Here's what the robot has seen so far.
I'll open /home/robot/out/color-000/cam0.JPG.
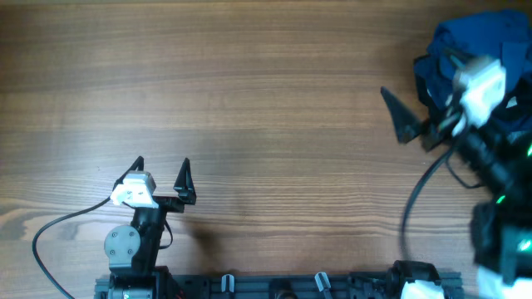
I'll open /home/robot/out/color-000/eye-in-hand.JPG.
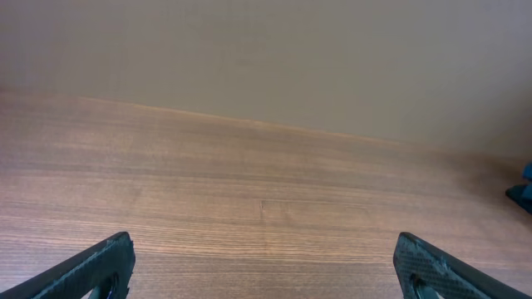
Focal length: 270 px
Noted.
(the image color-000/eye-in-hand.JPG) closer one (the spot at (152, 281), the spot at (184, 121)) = spot at (152, 281)
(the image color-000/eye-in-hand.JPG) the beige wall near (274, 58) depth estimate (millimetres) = 561
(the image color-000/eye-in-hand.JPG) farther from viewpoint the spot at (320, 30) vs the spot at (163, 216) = spot at (320, 30)
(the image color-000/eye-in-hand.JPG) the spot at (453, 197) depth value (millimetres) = 512
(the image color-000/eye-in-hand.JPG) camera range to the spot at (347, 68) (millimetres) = 589
